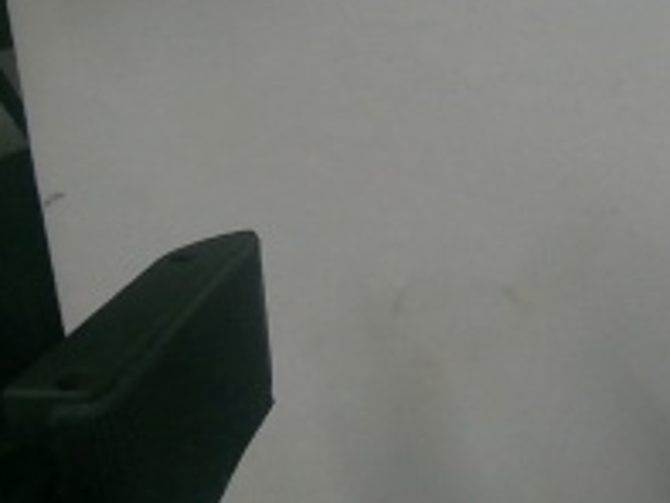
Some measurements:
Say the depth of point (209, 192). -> 190 millimetres.
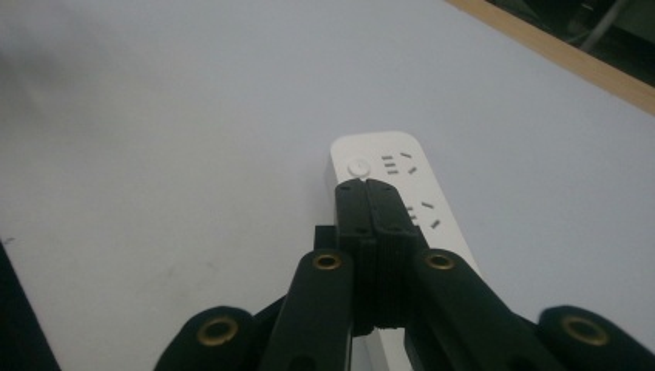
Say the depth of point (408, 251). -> 78 millimetres.
